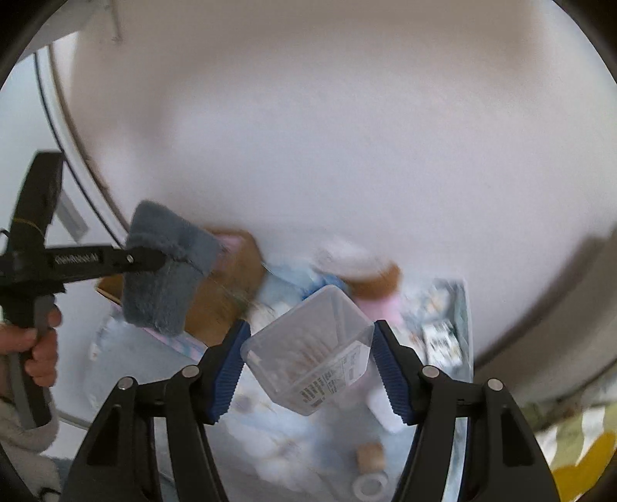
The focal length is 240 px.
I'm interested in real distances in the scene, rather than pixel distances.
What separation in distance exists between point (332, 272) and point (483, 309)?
0.303 m

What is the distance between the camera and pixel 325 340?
9.9 cm

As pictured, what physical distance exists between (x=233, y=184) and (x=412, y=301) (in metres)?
0.328

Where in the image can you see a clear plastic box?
(310, 353)

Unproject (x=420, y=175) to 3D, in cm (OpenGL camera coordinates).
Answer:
(12.8, 9.5, -23.8)

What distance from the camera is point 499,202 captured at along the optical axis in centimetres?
21.6

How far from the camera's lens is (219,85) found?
0.223 m

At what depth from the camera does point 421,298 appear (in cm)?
34.1

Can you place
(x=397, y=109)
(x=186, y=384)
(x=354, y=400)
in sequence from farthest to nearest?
(x=354, y=400), (x=397, y=109), (x=186, y=384)

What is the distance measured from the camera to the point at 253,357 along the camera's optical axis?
0.095m

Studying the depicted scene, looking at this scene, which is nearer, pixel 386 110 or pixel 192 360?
pixel 386 110

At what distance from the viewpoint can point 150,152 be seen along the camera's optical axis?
0.335 m

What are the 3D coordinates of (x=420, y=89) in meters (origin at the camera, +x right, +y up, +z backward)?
(0.110, 0.167, -0.170)

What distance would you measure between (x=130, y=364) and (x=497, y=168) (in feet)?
2.174

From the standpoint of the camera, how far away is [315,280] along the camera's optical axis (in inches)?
14.98

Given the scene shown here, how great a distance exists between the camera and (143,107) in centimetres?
26.4

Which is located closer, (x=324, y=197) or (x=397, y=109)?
(x=397, y=109)

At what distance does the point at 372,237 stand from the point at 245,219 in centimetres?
20.8
